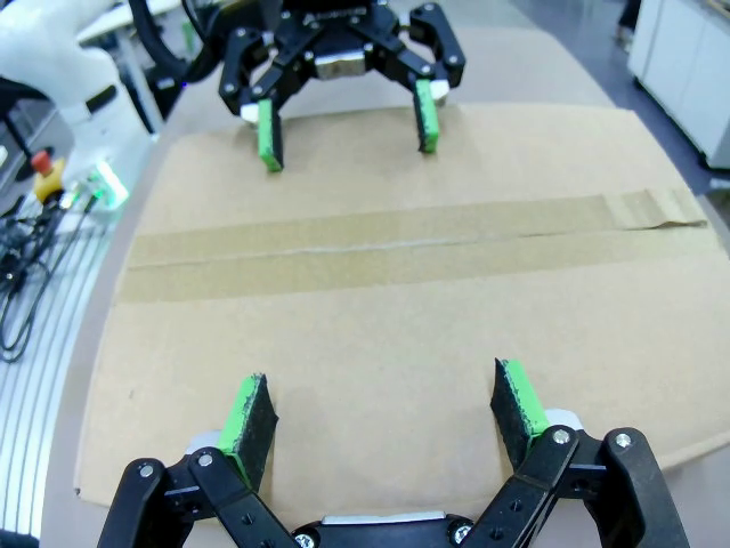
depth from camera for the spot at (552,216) approximately 7.9 in
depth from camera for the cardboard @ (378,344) approximately 6.5 in
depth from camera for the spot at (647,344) approximately 5.8 in
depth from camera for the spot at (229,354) approximately 6.6 in
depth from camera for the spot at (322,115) approximately 10.5 in
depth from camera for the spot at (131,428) approximately 5.9 in
